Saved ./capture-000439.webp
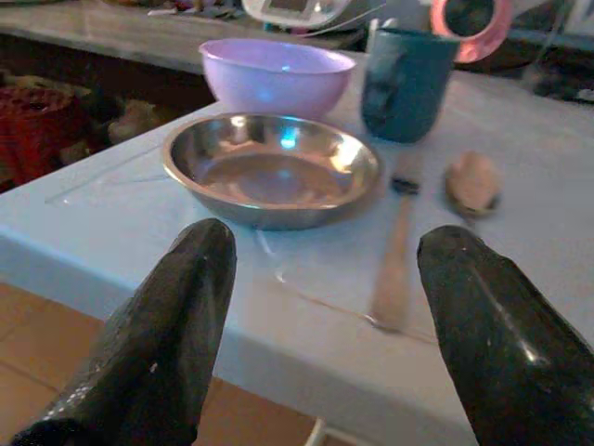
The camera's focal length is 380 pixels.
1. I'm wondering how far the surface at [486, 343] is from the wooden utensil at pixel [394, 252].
Looks like 5.5 inches.
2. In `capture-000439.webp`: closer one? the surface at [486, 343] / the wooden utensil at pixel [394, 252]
The nearer one is the surface at [486, 343].
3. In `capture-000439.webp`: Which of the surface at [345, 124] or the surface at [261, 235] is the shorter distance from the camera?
That's the surface at [261, 235].
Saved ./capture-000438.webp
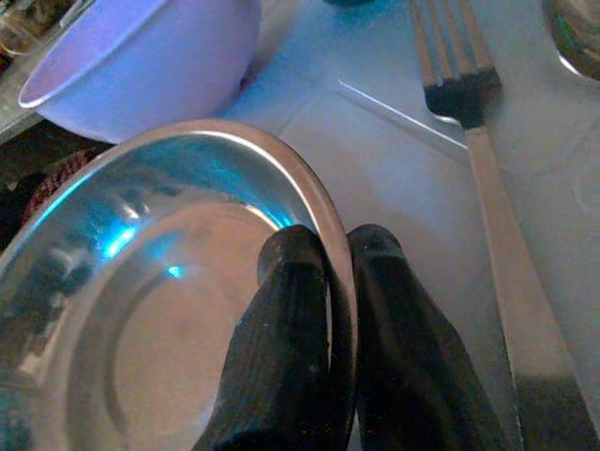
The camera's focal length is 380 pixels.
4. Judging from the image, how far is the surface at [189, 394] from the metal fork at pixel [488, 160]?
Estimated: 4.5 inches.
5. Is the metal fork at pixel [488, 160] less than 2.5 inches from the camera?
No.
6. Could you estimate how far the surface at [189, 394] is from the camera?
I'd estimate 4.8 inches.
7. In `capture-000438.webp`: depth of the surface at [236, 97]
Close to 7.7 inches.
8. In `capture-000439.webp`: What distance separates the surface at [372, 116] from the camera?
That's 13.1 inches.
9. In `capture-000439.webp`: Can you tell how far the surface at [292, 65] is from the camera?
Its depth is about 15.5 inches.
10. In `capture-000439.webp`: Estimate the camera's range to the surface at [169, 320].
2.4 inches or so.
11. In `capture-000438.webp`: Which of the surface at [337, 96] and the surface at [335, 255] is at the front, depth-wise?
The closer one is the surface at [335, 255].
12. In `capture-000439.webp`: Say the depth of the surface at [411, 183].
Around 10.7 inches.
